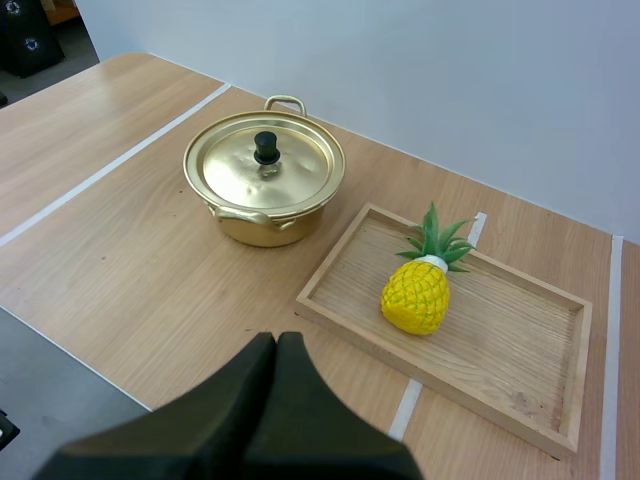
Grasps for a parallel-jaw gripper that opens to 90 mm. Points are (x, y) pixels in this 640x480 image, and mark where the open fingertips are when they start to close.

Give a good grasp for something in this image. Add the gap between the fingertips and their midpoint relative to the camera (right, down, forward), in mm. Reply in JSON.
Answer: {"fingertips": [[437, 399], [454, 372]], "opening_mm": 32, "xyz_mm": [110, 125, 341]}

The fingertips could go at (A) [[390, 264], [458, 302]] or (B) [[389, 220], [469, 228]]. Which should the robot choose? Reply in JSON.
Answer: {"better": "A", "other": "off_balance"}

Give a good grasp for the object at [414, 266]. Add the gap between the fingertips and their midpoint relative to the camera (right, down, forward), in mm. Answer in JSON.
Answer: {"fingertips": [[386, 255], [453, 287]], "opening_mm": 72, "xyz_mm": [96, 27, 388]}

